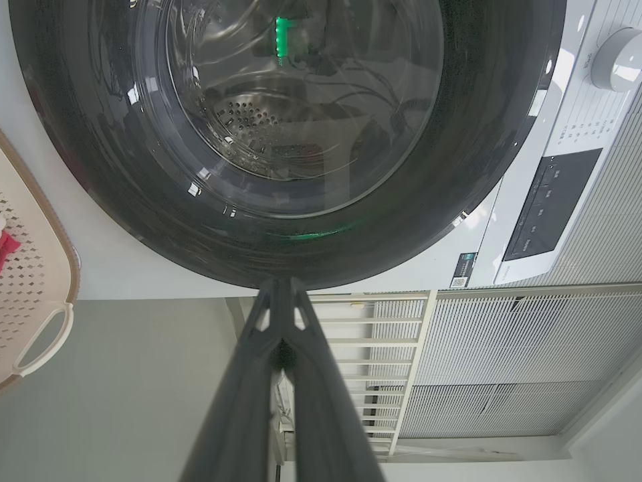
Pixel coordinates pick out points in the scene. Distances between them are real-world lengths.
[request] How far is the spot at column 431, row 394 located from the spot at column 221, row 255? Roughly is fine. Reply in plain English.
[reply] I'd say 2236 millimetres.
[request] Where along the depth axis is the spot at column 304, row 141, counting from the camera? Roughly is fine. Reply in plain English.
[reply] Somewhere near 386 millimetres.
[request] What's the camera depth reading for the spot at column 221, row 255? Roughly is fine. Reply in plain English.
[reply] Close to 404 millimetres.
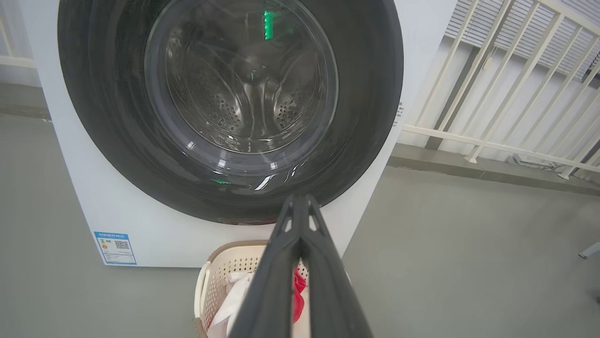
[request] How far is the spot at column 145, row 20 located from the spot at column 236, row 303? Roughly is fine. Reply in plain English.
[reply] I'd say 456 millimetres.
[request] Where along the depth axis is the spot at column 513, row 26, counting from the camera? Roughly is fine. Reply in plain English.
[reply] Somewhere near 1114 millimetres.
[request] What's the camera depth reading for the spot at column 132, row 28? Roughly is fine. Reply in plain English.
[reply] Close to 290 millimetres.
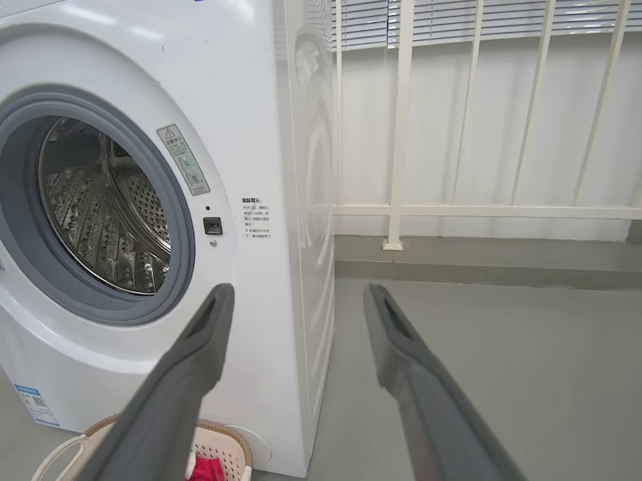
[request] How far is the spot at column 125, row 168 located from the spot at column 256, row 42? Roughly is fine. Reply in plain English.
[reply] I'd say 559 millimetres.
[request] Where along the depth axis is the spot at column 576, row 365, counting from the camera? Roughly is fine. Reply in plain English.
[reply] Somewhere near 816 millimetres.
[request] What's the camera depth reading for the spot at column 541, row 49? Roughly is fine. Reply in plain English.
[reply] Close to 1005 millimetres.
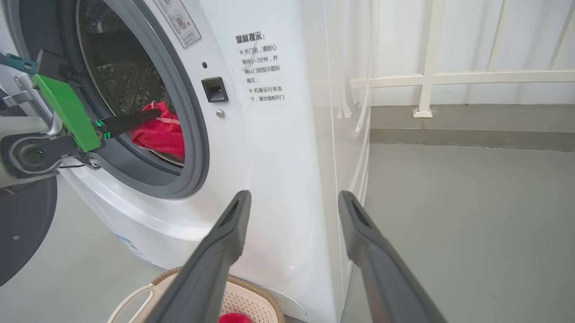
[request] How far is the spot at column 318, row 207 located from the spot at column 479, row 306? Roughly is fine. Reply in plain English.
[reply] I'd say 454 millimetres.
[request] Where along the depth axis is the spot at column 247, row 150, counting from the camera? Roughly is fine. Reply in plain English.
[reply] Somewhere near 227 millimetres.
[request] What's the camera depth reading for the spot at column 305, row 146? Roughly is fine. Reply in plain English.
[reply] Close to 175 millimetres.
